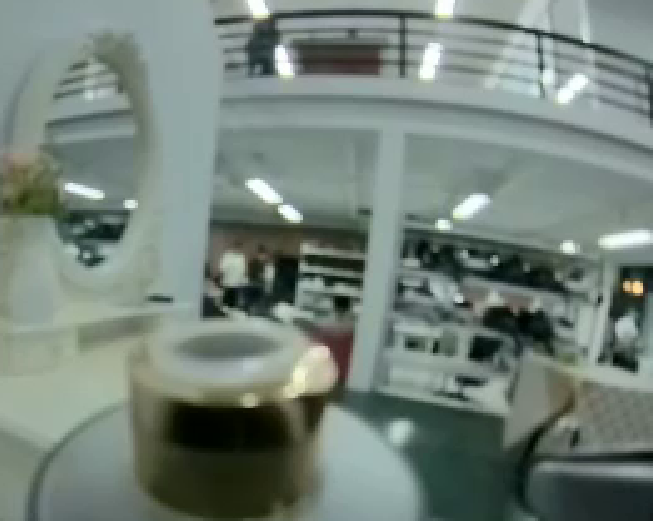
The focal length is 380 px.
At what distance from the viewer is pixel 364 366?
3240 millimetres

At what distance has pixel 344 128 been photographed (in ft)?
11.26

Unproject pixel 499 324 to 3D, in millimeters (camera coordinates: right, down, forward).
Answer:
(1567, 526, 3422)

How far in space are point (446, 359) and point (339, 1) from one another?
13.791 feet

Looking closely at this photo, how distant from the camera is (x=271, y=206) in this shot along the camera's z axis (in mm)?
5162

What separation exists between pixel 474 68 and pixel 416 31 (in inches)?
25.71

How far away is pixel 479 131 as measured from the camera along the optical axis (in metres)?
3.26

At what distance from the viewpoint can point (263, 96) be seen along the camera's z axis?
3.41 meters

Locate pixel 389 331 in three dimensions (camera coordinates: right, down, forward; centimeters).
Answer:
(57.1, 62.4, 343.2)

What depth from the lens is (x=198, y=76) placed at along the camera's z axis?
1.47 m

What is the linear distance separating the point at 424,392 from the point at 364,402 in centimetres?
83.6

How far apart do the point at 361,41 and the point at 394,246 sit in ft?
6.56

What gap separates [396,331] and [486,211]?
6.891 ft

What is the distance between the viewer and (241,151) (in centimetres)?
417.2

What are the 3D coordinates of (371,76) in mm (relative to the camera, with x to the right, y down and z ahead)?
(438, -1601, 3343)

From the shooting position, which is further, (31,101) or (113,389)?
(31,101)

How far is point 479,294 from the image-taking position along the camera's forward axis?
3.49 m

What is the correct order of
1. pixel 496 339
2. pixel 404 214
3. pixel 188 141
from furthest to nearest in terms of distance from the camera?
pixel 496 339 > pixel 404 214 > pixel 188 141

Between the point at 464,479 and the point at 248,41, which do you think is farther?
the point at 248,41

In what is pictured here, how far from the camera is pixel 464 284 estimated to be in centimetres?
343.6

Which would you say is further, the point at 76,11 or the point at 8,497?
the point at 76,11

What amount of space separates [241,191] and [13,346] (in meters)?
4.85

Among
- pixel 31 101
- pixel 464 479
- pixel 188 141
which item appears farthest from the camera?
pixel 464 479
